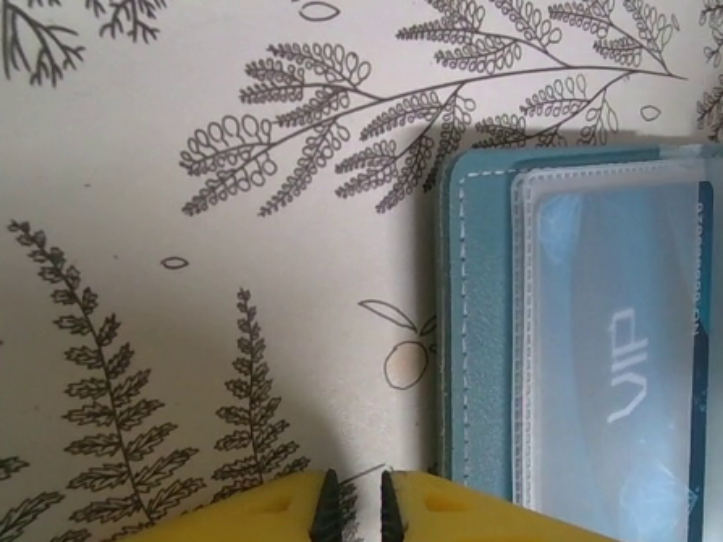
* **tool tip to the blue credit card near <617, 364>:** 5.3 cm
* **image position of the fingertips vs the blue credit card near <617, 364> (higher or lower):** lower
